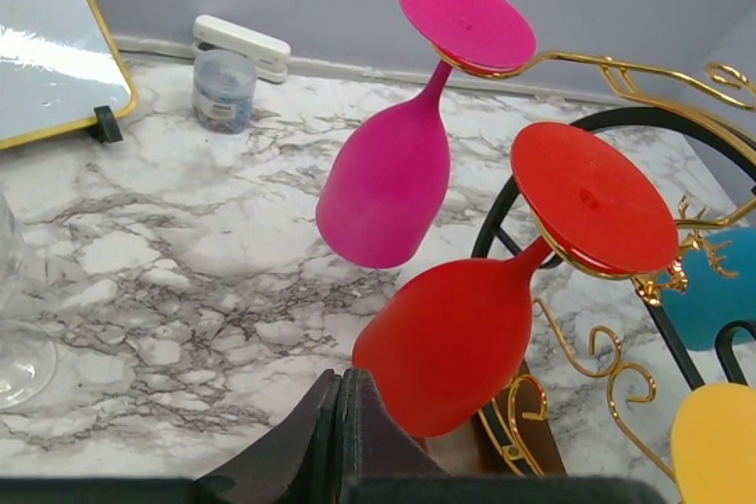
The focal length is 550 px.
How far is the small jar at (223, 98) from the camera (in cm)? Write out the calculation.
Actual span ~ 7.8 cm
Endpoints: (222, 132), (225, 50)
Apparent span = sqrt((225 - 222)**2 + (132 - 50)**2) = 82 px
Depth = focal length * actual span / apparent span = 550 * 7.8 / 82 = 52.3 cm
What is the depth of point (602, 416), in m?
0.511
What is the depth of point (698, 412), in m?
0.159
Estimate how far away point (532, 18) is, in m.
0.712
